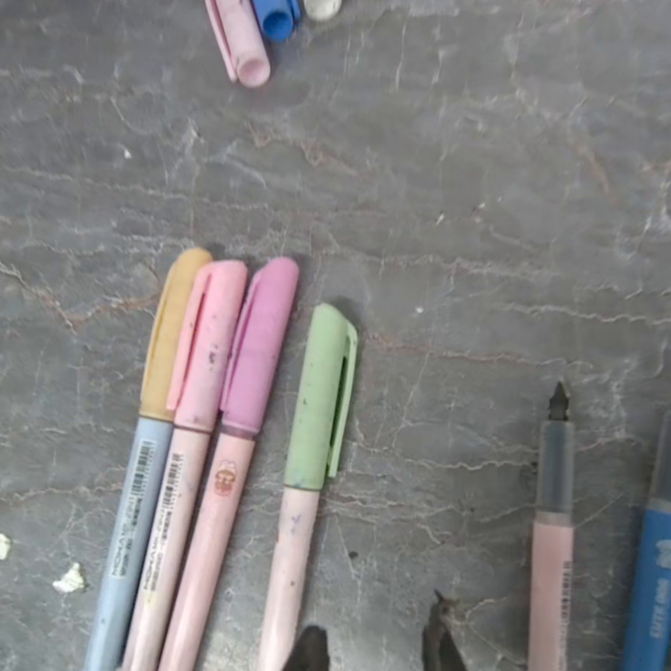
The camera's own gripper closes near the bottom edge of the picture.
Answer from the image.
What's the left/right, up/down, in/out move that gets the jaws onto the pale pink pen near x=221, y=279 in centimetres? That's 5.3 centimeters to the left, 4.9 centimeters up and 10.0 centimeters forward.
